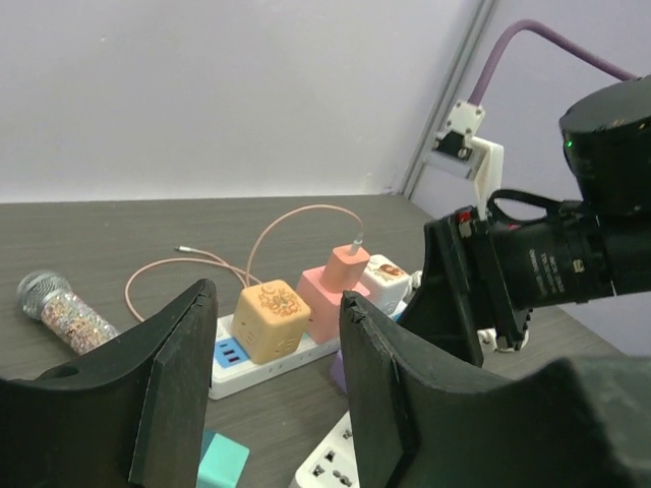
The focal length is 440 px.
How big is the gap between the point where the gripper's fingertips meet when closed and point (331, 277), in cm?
31.6

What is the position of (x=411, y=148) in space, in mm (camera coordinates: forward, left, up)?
(1044, -197, 221)

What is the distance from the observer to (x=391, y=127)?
967 mm

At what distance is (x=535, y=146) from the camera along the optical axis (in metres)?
0.86

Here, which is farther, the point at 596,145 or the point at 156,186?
the point at 156,186

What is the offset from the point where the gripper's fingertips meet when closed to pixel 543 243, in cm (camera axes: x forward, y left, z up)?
(13.5, -15.1, 1.9)

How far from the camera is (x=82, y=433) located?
0.163 ft

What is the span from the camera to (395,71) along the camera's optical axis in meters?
0.89

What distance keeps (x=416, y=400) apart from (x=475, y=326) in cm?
25.1

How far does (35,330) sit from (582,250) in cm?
47.0

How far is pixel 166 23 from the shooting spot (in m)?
0.60

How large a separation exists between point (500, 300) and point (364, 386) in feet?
0.69

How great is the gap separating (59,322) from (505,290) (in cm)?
38.2

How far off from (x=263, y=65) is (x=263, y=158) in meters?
0.17

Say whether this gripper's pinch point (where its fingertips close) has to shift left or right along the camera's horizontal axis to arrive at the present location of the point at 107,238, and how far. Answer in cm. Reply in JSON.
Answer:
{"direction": "left", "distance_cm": 28.3}

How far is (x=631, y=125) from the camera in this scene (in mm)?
229

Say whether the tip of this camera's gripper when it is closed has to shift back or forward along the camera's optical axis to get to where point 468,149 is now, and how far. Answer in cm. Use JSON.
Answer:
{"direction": "forward", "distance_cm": 15.2}

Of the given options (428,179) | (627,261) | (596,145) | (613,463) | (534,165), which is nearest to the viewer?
(613,463)

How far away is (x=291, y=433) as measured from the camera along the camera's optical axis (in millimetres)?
410

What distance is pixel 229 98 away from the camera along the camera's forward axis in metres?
0.71

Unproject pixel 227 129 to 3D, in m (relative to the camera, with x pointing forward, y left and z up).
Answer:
(0.741, 0.169, 0.196)

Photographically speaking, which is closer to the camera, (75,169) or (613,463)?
(613,463)

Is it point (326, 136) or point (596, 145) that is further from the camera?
point (326, 136)

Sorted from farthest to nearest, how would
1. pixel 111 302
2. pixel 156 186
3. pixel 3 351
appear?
pixel 156 186
pixel 111 302
pixel 3 351

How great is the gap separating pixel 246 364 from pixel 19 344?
21.8cm

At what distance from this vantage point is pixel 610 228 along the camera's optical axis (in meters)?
0.27

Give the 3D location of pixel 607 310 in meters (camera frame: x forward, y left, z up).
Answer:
(0.778, -0.472, -0.112)
